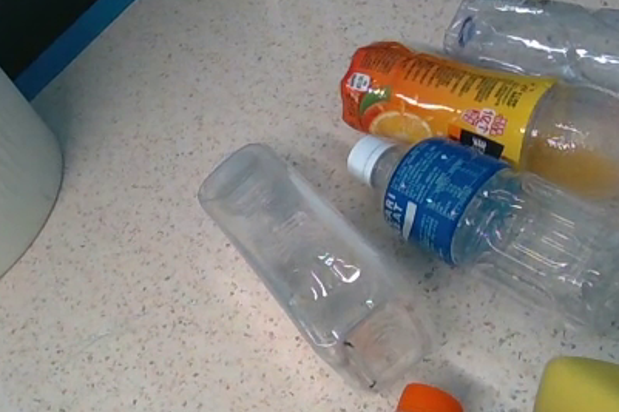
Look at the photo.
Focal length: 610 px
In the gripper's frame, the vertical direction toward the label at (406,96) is down.
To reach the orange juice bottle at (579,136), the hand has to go right.
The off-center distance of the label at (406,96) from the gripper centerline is 10.8 centimeters to the right.
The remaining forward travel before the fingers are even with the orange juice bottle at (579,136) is 22.3 centimeters.
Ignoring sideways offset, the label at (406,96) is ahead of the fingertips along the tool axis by 28.3 centimeters.
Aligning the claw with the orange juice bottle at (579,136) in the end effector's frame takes 18.4 centimeters to the right and 5.4 centimeters down.
